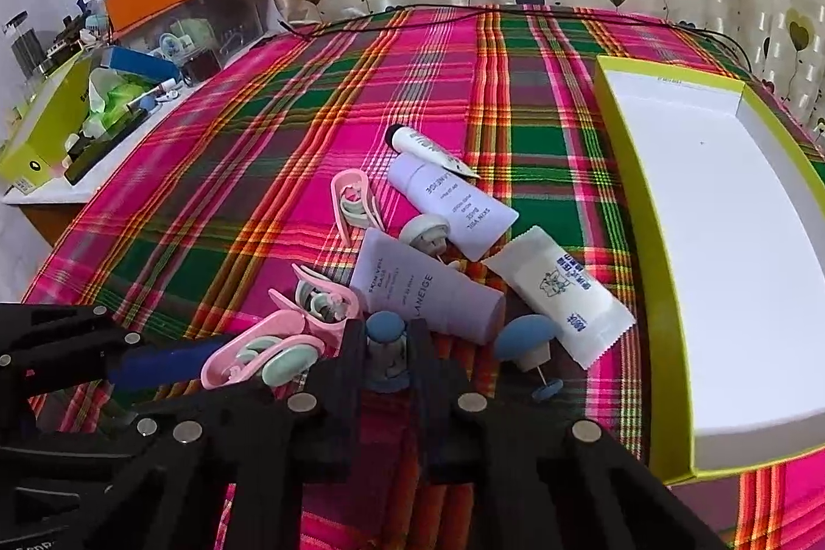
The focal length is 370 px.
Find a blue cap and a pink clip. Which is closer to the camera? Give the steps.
Blue cap: pixel (385, 324), depth ≈ 12.0 cm
Pink clip: pixel (354, 206), depth ≈ 20.0 cm
Comparison: 12.0 < 20.0
Closer: blue cap
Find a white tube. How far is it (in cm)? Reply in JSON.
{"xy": [405, 140], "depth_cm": 22.7}
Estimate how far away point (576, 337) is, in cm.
13.0
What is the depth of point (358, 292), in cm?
16.9
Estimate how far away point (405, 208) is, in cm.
20.8
